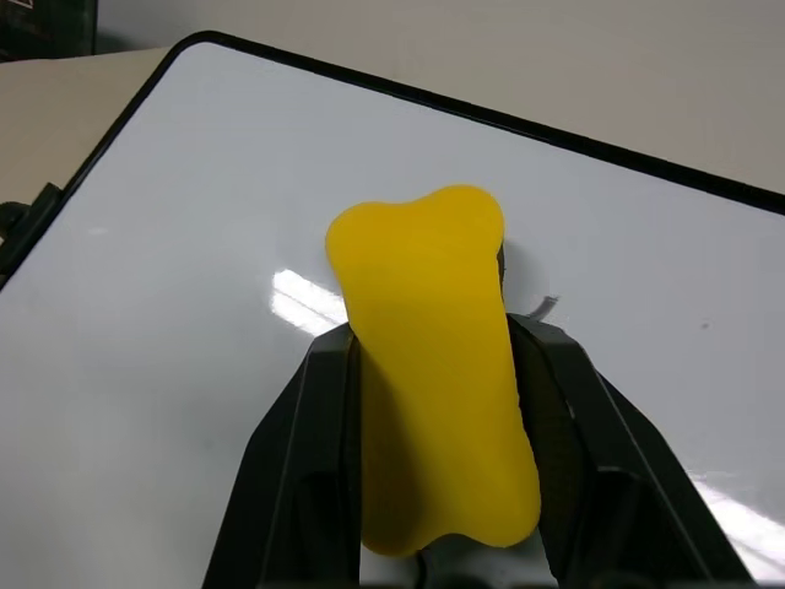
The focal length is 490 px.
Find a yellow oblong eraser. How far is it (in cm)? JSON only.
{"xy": [448, 459], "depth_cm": 8.3}
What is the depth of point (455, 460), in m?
0.08
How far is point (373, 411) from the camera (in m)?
0.09
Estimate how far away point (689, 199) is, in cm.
11.0
